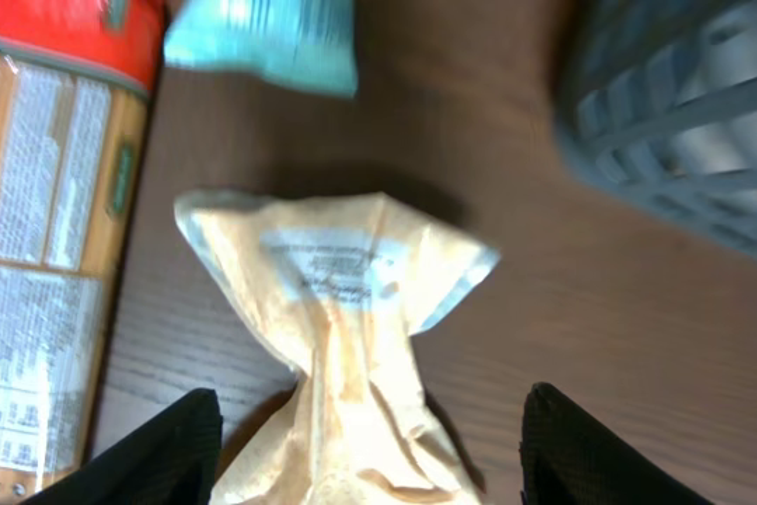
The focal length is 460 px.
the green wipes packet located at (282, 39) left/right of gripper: left
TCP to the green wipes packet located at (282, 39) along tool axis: 14.9 centimetres
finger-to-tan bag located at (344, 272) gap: 9.9 centimetres
